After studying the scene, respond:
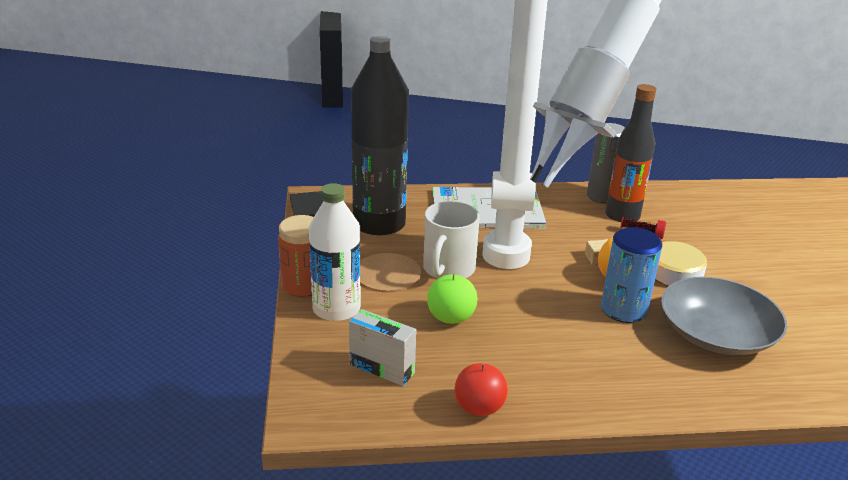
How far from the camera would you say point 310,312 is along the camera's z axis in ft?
3.710

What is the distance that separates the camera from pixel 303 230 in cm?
111.6

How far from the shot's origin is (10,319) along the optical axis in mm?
2585

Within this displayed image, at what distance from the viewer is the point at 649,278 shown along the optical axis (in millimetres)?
1095

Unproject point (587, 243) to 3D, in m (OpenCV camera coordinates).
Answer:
(0.257, 0.005, 1.269)

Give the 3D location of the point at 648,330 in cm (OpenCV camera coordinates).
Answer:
(31.2, 12.6, 112.1)

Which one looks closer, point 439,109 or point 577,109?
point 577,109

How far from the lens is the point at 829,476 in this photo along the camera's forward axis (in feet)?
7.013

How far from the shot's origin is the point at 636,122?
4.243 feet

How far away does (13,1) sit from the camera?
14.935 feet

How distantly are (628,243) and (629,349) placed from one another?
5.61 inches

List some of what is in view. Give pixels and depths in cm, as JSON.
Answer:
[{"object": "bottle", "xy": [379, 142], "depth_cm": 122.4}]

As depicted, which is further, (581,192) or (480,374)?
(581,192)

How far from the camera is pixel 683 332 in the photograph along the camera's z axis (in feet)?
3.488

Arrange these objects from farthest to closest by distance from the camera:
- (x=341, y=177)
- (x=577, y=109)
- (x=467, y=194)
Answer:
(x=341, y=177) > (x=467, y=194) > (x=577, y=109)

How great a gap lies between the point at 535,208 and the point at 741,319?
1.288ft

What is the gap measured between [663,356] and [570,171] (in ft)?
8.530

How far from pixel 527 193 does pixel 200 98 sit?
334.7 cm
